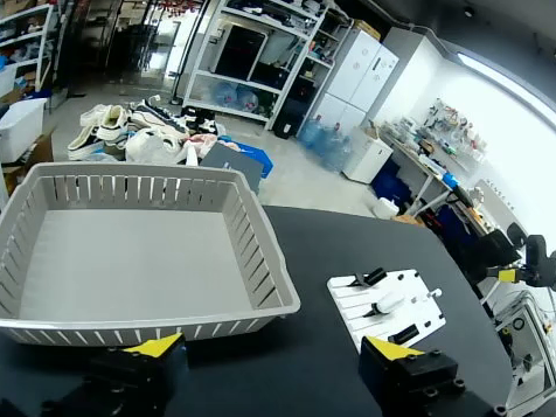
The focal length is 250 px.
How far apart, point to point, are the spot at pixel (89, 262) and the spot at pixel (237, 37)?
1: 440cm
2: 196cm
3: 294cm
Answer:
3
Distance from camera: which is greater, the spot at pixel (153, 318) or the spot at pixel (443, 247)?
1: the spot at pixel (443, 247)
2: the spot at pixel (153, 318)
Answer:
1
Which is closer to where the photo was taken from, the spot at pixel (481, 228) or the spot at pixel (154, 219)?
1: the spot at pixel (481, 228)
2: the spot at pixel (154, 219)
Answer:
2
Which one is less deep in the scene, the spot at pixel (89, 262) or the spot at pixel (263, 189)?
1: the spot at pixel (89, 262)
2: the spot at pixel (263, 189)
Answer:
1
